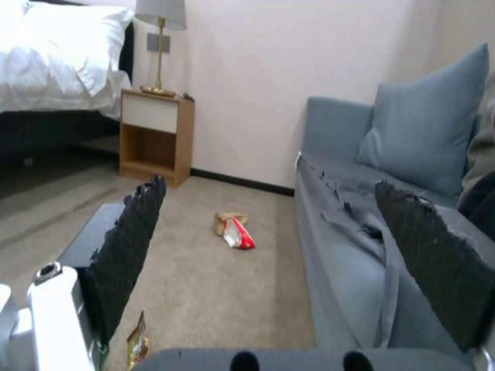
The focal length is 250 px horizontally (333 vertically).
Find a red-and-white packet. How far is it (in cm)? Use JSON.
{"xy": [236, 236], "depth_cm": 115.5}
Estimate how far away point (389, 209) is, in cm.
11.0
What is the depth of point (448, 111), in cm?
109.0
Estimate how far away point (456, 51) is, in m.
1.431
